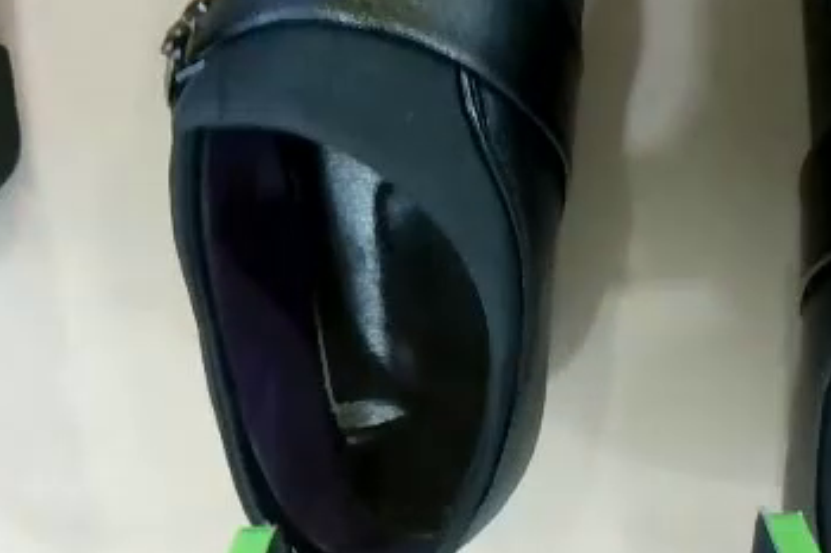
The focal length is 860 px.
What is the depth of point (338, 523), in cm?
18.0
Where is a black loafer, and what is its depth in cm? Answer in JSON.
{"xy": [373, 53], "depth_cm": 12.1}
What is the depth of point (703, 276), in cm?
22.7
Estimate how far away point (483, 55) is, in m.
0.13
